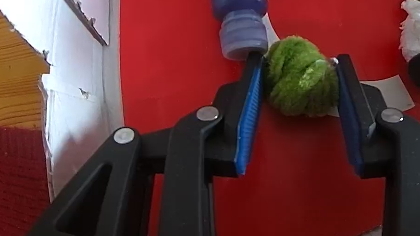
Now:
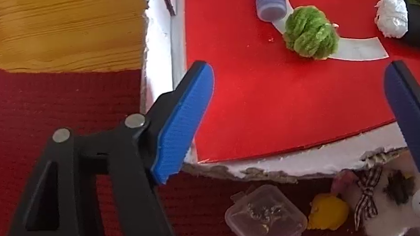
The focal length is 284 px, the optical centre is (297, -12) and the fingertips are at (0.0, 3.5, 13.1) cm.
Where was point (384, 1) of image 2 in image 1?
[416, 21]
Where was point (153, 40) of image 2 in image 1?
[59, 116]
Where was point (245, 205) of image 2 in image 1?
out of view
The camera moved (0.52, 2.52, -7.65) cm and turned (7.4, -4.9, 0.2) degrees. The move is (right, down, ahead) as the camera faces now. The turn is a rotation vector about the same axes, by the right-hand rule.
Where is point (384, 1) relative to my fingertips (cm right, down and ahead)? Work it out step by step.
Same point in image 1: (416, 21)
Lens distortion: large, but it mostly cancels out here
Corrected for the turn = (416, 21) rotated by (-7.4, 4.9, -0.2) degrees = (449, 61)
Disparity in x = 449 - 384 = 65 px
Pixels from centre = 449 - 297 = 152 px
Depth = (focal length * move right - pixels from centre * move ahead) / disparity = (284 * 0.52 - 152 * (-7.65)) / 65 = (147.68 - (-1162.8)) / 65 = 1310.48 / 65 = 20.2 cm
Right of the camera ~ 6.4 cm
Down from the camera ~ 0.9 cm
Offset = (right, down, depth) - fingertips = (6.4, 0.9, 20.2) - (0.0, 3.5, 13.1) = (6.4, -2.6, 7.1) cm
Between the fingers? no
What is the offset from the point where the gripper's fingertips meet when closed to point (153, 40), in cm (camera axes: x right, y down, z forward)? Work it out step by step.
Same point in image 1: (59, 116)
Lens distortion: too large to triangulate
Depth ~ 13.8 cm
Right of the camera ~ -7.8 cm
Down from the camera ~ 2.8 cm
Offset = (right, down, depth) - fingertips = (-7.8, 2.8, 13.8) - (0.0, 3.5, 13.1) = (-7.8, -0.7, 0.7) cm
Between the fingers? no
